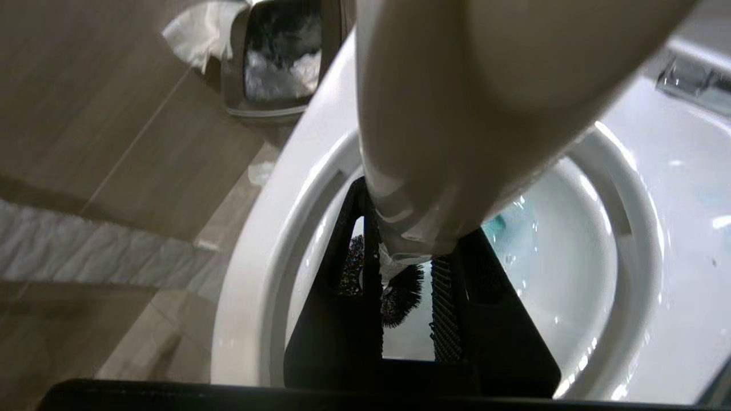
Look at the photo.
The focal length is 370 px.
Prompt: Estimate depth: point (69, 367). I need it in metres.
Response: 0.718

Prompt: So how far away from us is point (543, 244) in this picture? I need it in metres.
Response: 0.409

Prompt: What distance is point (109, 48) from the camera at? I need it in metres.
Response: 0.466

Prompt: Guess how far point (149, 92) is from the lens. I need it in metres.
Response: 0.543

